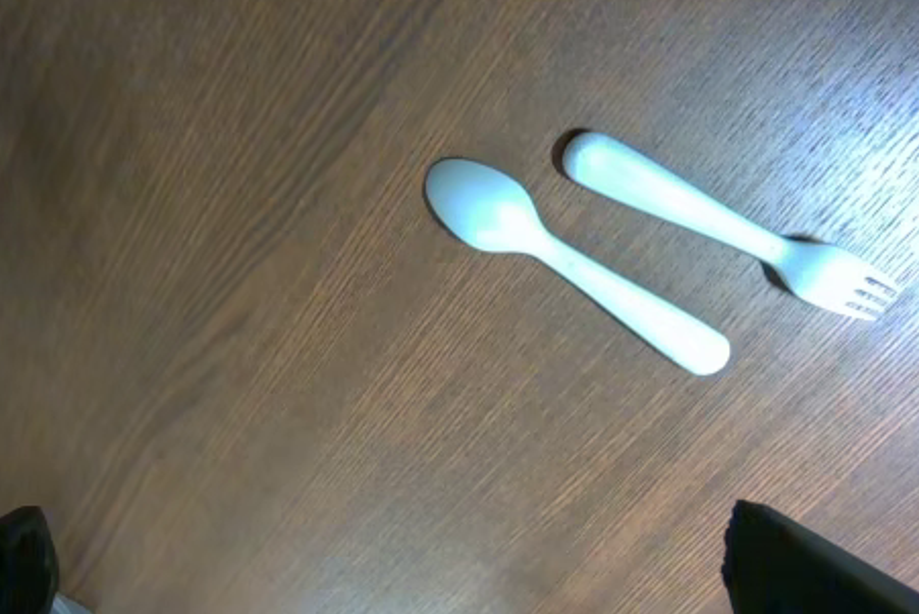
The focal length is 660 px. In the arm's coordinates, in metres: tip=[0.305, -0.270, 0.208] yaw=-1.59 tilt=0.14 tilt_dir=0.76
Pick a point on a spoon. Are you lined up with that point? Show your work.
Spoon: pixel (481, 202)
Spot straight below the gripper: (422, 225)
Gap right in the image ≈ 0.025 m
Gap up in the image ≈ 0.012 m
Image right, in the arm's axes = (cos(yaw), sin(yaw)) = (cos(-1.59), sin(-1.59)) = (-0.019, -1.000)
Image up, in the arm's axes = (-sin(yaw), cos(yaw)) = (1.000, -0.019)
Move = gap right · image right + gap up · image up = 0.025 · (-0.019, -1.000) + 0.012 · (1.000, -0.019) = (0.012, -0.025) m
Target = tip + move = (0.305, -0.270) + (0.012, -0.025) = (0.317, -0.295) m
Distance to move = √(0.012² + (-0.025)²) = 0.028 m
Lined up (within 0.02 m)? 0.028 ≥ 0.02, so no
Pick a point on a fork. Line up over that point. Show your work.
Fork: pixel (834, 280)
Spot straight below the gripper: (422, 225)
Gap right in the image ≈ 0.174 m
Gap up in the image ≈ -0.016 m
Image right, in the arm's axes = (cos(yaw), sin(yaw)) = (cos(-1.59), sin(-1.59)) = (-0.019, -1.000)
Image up, in the arm's axes = (-sin(yaw), cos(yaw)) = (1.000, -0.019)
Move = gap right · image right + gap up · image up = 0.174 · (-0.019, -1.000) + (-0.016) · (1.000, -0.019) = (-0.019, -0.174) m
Target = tip + move = (0.305, -0.270) + (-0.019, -0.174) = (0.286, -0.444) m
Distance to move = √((-0.019)² + (-0.174)²) = 0.175 m
Lined up before moving (within 0.02 m)? 0.175 ≥ 0.02, so no
